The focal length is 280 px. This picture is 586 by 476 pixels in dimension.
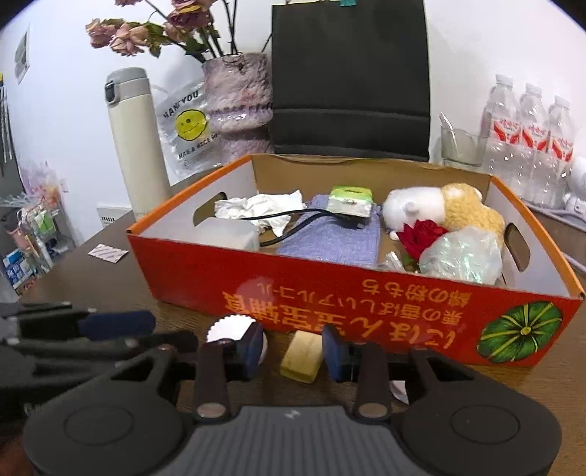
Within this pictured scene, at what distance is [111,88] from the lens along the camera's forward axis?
247 millimetres

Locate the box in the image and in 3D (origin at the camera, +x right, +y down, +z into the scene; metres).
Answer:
(329, 294), at (0.020, 0.031, 0.148)

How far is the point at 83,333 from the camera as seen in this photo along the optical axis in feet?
0.418

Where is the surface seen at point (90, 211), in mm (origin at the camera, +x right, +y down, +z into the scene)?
(-985, -157, 1076)

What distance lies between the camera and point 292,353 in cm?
15.9

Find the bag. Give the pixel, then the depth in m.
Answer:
(352, 72), 0.351 m

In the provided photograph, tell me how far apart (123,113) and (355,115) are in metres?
0.323

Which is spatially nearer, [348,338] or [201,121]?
[348,338]

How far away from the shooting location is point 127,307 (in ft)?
0.720

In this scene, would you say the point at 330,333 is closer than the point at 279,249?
Yes

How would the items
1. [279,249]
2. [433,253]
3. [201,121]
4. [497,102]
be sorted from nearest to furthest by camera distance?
[433,253]
[279,249]
[497,102]
[201,121]

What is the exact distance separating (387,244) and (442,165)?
0.127 meters

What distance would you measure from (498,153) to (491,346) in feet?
1.278

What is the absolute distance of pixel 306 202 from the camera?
36.8 centimetres

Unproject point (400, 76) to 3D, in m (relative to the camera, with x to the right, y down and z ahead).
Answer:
(0.150, -0.233, 0.321)

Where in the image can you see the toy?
(440, 209)

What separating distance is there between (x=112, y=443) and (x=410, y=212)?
10.90 inches

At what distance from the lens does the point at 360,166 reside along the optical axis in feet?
1.076

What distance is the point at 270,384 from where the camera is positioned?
0.151m

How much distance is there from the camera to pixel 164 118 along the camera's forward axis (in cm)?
53.0
